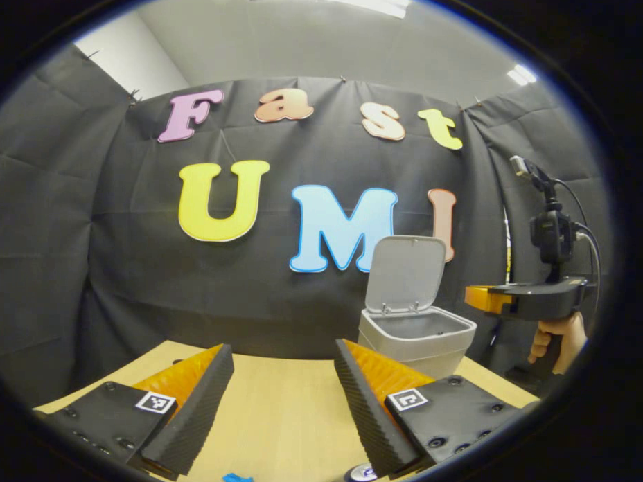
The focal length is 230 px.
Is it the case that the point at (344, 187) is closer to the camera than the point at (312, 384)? no
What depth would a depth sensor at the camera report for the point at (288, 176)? Roughly 28.8 inches.
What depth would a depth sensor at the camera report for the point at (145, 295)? Somewhere near 24.9 inches.
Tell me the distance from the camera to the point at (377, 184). I'd estimate 31.0 inches.
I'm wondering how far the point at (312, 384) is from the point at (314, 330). About 9.2 inches apart.
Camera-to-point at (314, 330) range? 28.7 inches.
